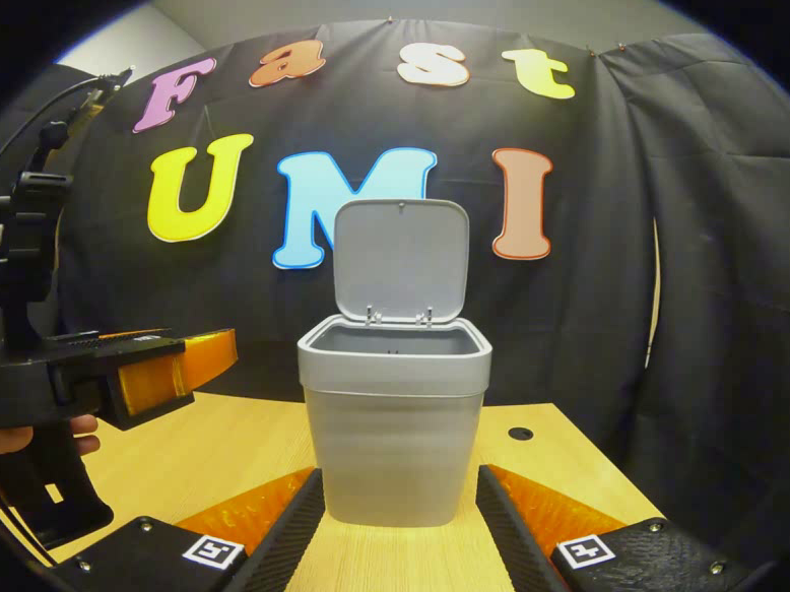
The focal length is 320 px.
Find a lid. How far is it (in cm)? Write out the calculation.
Pixel: (401, 235)
Edge pixels: (334, 260), (467, 260)
Span in the image = 467 - 334 = 133 px
True span ~ 18.3 cm
Depth = focal length * true span / span in the image = 320 * 18.3 / 133 = 44.0 cm
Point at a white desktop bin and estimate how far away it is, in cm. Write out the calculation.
Pixel: (396, 372)
Edge pixels: (299, 363), (489, 363)
Span in the image = 489 - 299 = 190 px
True span ~ 17.8 cm
Depth = focal length * true span / span in the image = 320 * 17.8 / 190 = 30.0 cm
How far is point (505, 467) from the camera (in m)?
0.47
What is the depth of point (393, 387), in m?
0.29
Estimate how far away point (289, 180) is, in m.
0.57
